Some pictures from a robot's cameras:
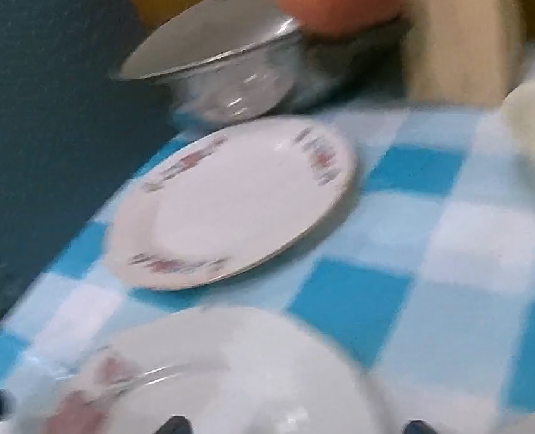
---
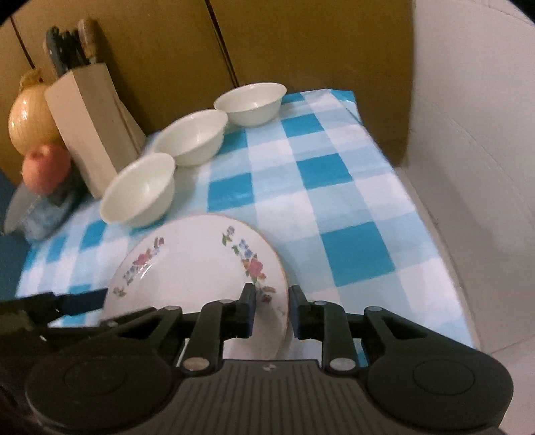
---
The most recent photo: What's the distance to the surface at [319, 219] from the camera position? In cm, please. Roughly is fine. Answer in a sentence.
The surface at [319, 219] is at a depth of 24 centimetres.
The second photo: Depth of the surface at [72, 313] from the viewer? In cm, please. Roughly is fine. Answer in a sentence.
The camera is separated from the surface at [72, 313] by 17 centimetres.
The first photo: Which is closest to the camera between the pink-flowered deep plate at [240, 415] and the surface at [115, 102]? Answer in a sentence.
Depth-wise, of the pink-flowered deep plate at [240, 415] and the surface at [115, 102], the nearer is the pink-flowered deep plate at [240, 415].
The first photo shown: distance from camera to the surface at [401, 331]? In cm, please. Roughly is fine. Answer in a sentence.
The distance from the camera to the surface at [401, 331] is 20 centimetres.
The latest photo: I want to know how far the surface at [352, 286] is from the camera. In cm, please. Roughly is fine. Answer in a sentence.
The depth of the surface at [352, 286] is 19 centimetres.
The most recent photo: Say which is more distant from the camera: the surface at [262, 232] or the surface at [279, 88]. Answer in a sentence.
Between the surface at [262, 232] and the surface at [279, 88], the object deeper in the scene is the surface at [279, 88].
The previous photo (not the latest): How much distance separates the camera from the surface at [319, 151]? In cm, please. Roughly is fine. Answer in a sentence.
From the lens, the surface at [319, 151] is about 31 centimetres away.
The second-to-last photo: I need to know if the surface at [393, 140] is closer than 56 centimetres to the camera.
yes
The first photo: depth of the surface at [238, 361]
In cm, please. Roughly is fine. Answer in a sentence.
The surface at [238, 361] sits 20 centimetres from the camera.
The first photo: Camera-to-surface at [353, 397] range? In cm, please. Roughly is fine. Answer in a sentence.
Measured from the camera, the surface at [353, 397] is 17 centimetres away.
